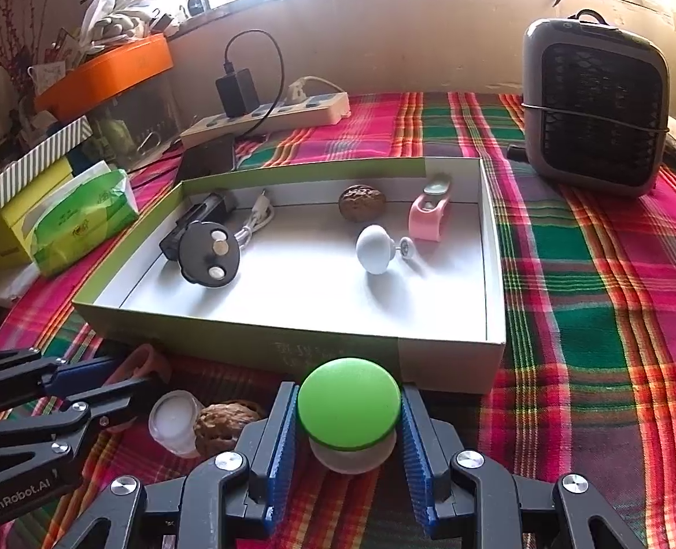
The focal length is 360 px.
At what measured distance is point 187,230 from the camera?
21.1 cm

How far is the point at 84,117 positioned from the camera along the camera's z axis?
41.4 cm

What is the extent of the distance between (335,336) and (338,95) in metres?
0.41

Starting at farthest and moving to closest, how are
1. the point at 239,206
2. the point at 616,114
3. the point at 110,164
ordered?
the point at 110,164 > the point at 239,206 > the point at 616,114

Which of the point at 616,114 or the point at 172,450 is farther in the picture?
the point at 616,114

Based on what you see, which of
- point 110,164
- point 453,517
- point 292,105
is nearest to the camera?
point 453,517

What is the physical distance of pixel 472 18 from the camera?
40.5 centimetres

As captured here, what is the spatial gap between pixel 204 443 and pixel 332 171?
0.625ft

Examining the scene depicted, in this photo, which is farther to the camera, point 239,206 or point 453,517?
point 239,206

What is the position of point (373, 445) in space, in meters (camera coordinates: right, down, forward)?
(0.010, 0.051, 0.097)

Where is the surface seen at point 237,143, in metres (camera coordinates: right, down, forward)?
(-0.133, -0.176, 0.440)

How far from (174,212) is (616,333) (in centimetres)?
31.9

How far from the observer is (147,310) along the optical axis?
214 mm

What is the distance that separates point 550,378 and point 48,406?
11.57 inches

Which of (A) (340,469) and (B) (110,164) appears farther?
(B) (110,164)

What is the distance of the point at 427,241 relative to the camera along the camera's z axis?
20.8 centimetres

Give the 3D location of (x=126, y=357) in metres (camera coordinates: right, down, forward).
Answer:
(-0.120, 0.044, 0.171)

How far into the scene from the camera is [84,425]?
0.11m

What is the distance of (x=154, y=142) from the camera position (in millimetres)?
567

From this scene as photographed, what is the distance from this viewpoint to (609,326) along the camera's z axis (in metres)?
0.14

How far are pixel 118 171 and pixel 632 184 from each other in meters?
0.48

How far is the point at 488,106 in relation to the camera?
1.337 feet

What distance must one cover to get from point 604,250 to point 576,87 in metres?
0.12
